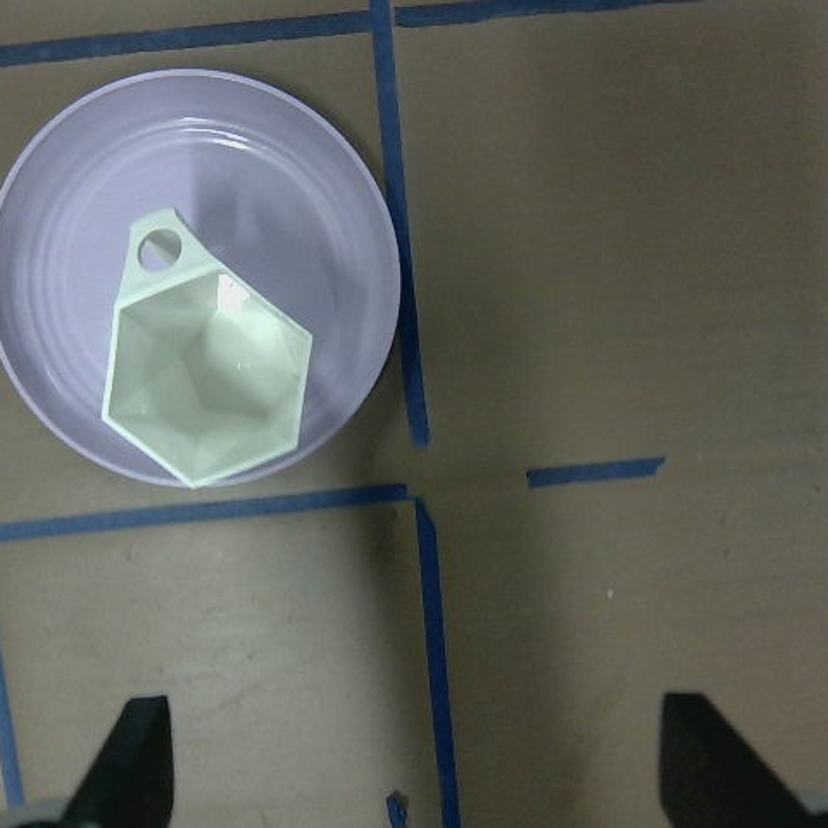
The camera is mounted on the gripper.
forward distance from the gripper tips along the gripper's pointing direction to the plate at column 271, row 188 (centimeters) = 25.2
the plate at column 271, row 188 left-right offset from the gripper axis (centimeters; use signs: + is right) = -5.6
